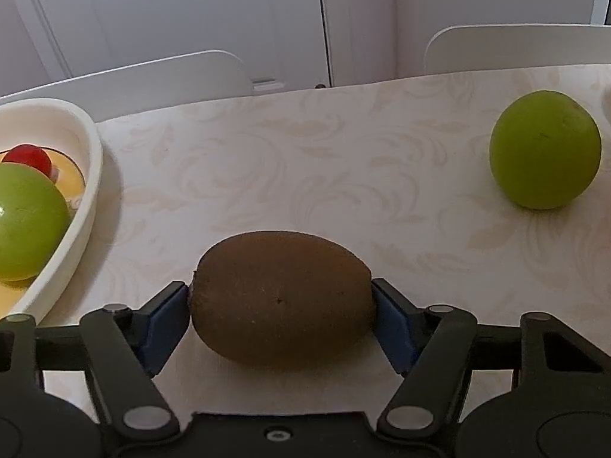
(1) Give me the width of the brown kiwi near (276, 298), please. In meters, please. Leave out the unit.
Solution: 0.056
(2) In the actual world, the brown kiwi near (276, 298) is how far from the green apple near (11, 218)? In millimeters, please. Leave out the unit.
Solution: 113
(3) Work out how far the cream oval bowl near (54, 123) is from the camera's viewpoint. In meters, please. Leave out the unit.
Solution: 0.244
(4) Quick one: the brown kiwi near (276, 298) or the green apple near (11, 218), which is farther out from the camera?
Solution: green apple
